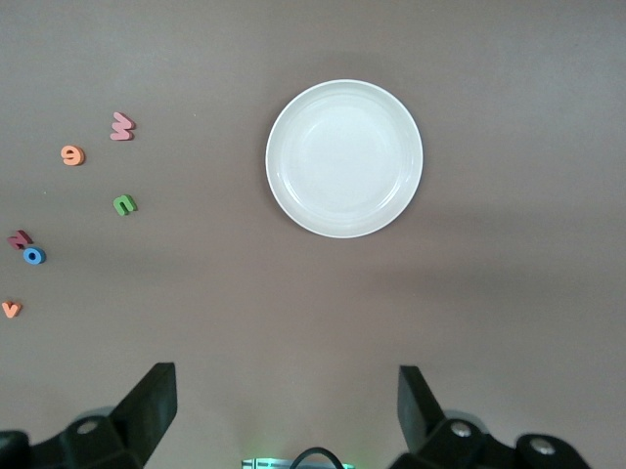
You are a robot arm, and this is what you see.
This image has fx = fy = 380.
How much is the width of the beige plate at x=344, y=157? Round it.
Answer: 20 centimetres.
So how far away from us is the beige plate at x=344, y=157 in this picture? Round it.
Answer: 50 centimetres.
